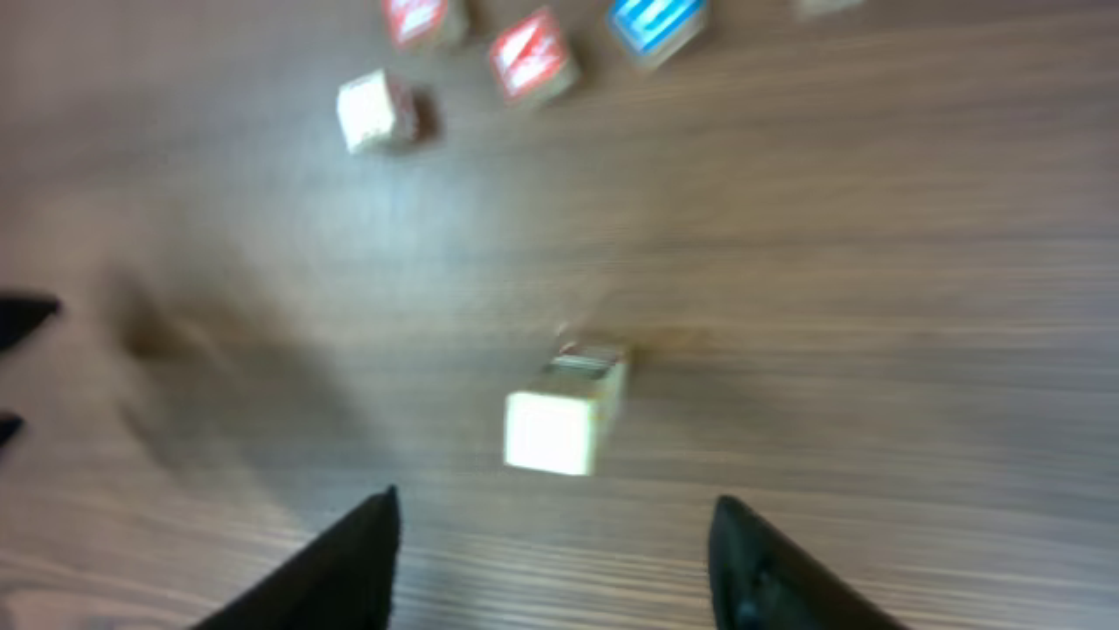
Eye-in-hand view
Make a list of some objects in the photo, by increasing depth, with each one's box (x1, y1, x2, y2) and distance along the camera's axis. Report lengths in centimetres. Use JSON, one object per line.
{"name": "red and white block", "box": [490, 7, 580, 105], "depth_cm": 29.1}
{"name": "white block", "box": [337, 70, 418, 154], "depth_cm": 31.6}

